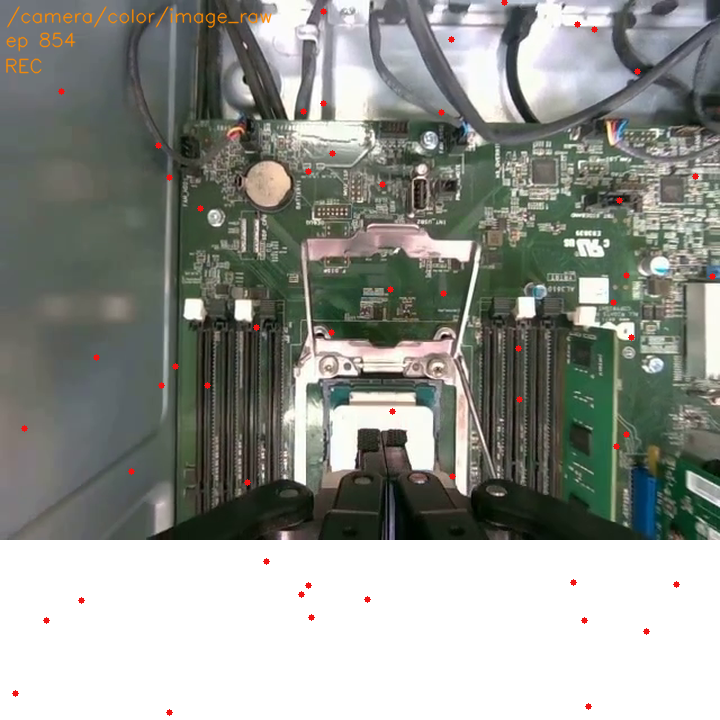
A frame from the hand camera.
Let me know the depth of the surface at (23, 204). 4.2 inches
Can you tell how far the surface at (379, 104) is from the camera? 8.4 inches
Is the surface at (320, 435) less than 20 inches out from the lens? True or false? true
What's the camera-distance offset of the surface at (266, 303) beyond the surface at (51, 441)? 2.6 inches
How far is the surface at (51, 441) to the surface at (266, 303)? 3.4 inches
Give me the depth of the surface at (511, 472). 7.6 inches
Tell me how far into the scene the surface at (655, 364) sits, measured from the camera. 7.7 inches
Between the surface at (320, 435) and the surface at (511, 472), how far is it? 3.4 inches
